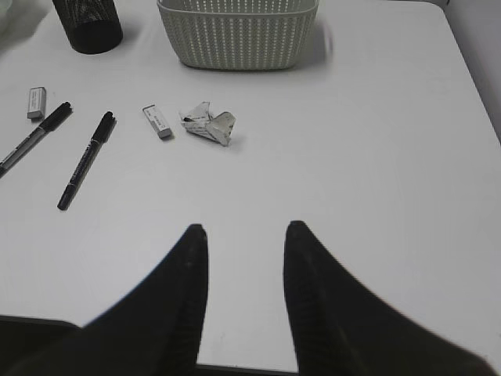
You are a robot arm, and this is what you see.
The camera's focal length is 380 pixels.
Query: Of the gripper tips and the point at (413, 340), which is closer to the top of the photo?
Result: the gripper tips
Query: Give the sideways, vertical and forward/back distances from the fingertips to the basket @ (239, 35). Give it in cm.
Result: left by 0 cm / up by 3 cm / forward by 41 cm
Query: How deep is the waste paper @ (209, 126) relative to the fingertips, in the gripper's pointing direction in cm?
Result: 33 cm
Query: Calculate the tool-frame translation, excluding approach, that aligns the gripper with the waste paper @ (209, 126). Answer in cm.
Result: left by 4 cm / down by 6 cm
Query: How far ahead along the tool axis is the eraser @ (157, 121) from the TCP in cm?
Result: 35 cm
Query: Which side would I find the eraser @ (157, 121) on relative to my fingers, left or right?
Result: left
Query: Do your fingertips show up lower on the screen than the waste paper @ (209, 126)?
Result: yes
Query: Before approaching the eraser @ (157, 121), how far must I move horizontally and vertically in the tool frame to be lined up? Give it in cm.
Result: left by 10 cm / down by 6 cm
